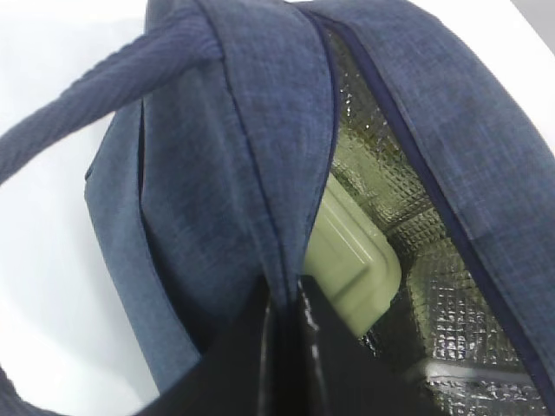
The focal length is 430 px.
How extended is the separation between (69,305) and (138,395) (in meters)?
0.069

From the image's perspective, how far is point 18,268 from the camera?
26.2 centimetres

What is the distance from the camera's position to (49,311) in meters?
0.260

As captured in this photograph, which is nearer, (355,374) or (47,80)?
(355,374)

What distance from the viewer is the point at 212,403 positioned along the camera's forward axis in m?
0.063

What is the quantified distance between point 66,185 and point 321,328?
0.841ft

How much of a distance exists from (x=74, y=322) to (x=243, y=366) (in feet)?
0.743

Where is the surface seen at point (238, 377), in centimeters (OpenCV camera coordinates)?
(-0.6, 3.0, 7.1)

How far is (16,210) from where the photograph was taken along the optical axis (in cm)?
27.5

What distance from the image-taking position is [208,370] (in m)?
0.074

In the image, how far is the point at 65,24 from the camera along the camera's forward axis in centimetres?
33.7

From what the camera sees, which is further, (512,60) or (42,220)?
(512,60)

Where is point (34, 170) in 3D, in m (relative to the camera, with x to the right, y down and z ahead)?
(-0.163, -0.016, 0.288)

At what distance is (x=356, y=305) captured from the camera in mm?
229

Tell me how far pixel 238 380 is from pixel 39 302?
23.6 centimetres

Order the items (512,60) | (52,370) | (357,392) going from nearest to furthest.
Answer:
(357,392)
(52,370)
(512,60)

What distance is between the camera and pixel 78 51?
0.332 meters
